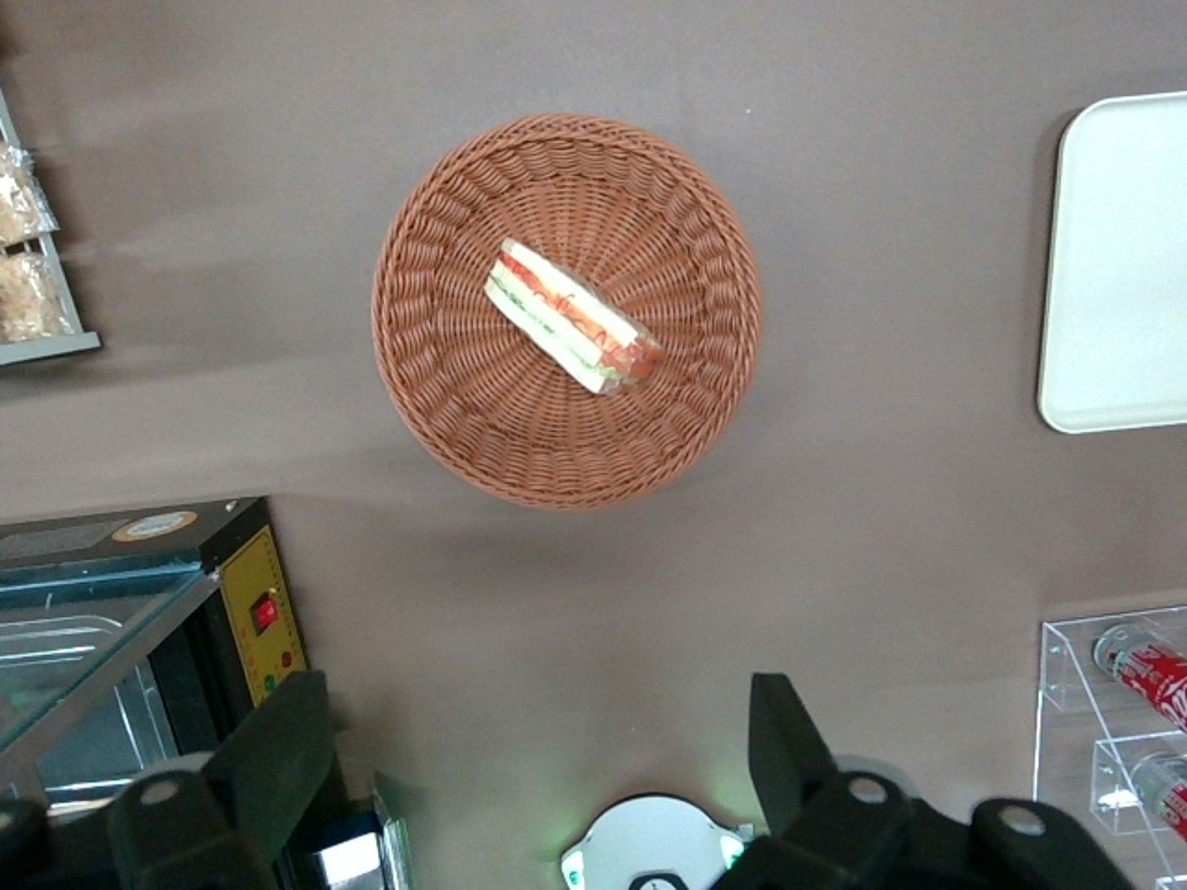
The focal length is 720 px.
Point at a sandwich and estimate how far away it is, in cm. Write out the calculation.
Pixel: (568, 317)
Edge pixels: (545, 351), (591, 289)
Size in the image = √((591 − 545)² + (351 − 289)²) = 77 px
Physical size ≈ 5.5 cm
Depth = focal length × physical size / size in the image = 720 × 5.5 / 77 = 51.4 cm
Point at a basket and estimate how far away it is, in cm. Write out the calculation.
Pixel: (446, 399)
Edge pixels: (558, 507), (575, 115)
Size in the image = √((575 − 558)² + (507 − 115)²) = 392 px
Physical size ≈ 29.2 cm
Depth = focal length × physical size / size in the image = 720 × 29.2 / 392 = 53.6 cm
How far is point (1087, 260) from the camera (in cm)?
58.5
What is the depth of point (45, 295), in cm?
56.2
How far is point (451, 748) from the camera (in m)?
0.71
